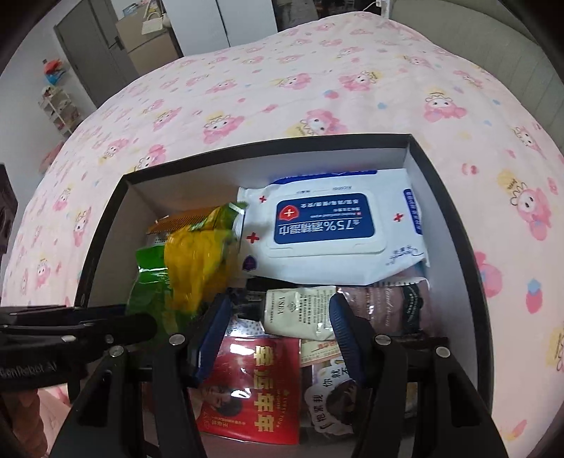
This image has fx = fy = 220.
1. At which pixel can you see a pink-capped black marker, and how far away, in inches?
I can't see the pink-capped black marker here.
